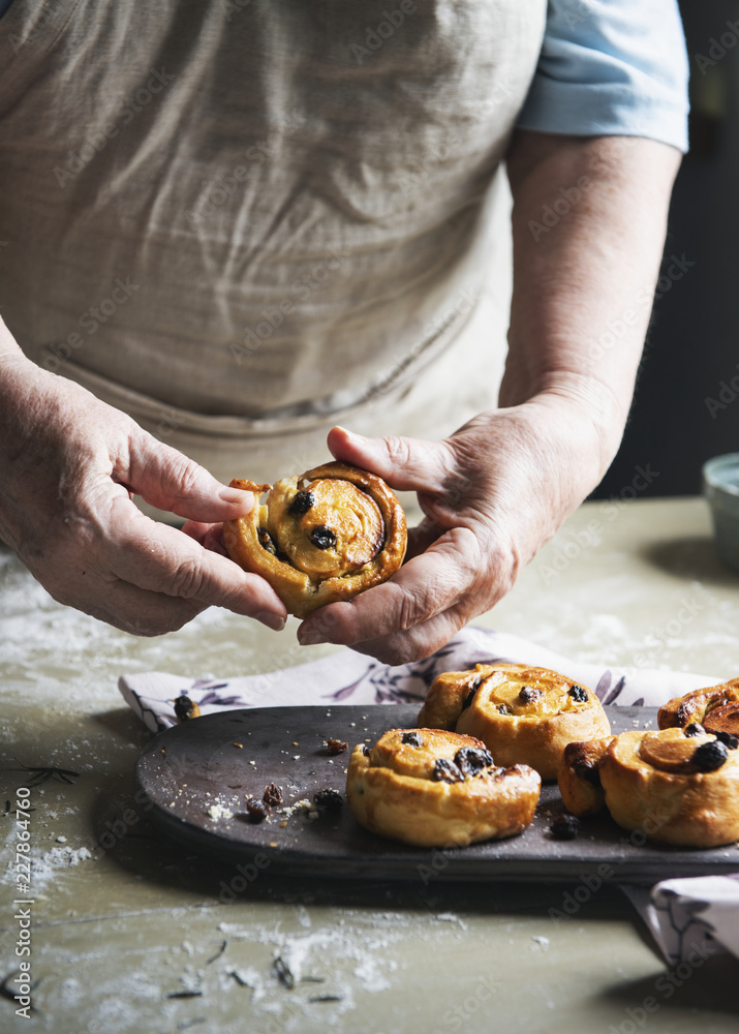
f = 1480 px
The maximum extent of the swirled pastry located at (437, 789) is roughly 8.7cm.
